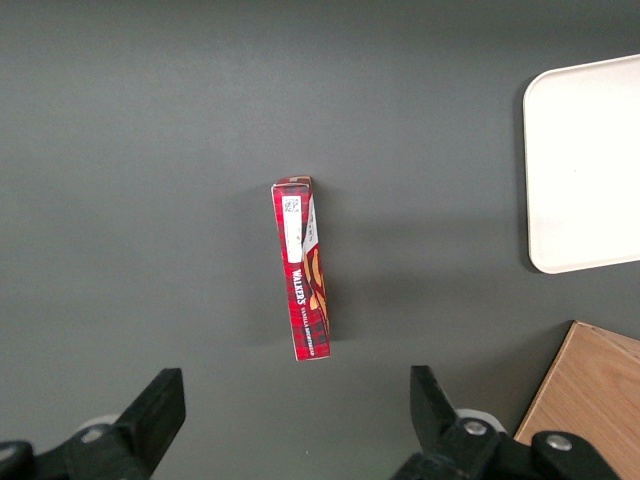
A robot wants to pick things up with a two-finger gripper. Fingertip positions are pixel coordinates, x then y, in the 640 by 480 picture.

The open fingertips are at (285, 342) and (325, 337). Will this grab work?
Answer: No

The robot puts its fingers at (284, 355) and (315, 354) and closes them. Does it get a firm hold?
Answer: No

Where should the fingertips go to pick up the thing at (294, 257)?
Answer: [[278, 273], [317, 269]]

